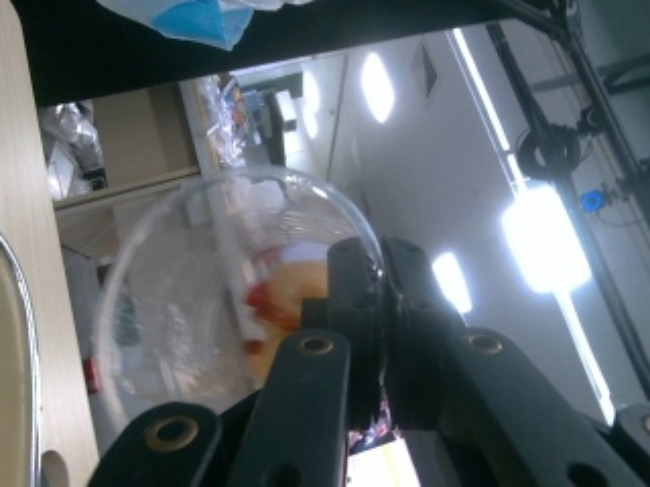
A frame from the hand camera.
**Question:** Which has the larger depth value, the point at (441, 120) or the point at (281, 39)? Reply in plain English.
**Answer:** Checking the point at (441, 120) against the point at (281, 39), the farther from the camera turns out to be the point at (441, 120).

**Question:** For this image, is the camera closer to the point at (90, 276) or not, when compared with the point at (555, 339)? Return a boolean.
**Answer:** True

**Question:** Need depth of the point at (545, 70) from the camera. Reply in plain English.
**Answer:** The image puts the point at (545, 70) at a depth of 6.5 feet.

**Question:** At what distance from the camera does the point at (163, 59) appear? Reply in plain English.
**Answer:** The distance between the lens and the point at (163, 59) is 4.3 feet.

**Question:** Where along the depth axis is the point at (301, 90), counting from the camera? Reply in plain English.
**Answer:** The camera is separated from the point at (301, 90) by 17.0 feet.

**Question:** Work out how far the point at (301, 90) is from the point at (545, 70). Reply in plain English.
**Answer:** Going straight from the point at (301, 90) to the point at (545, 70) covers 11.7 feet.

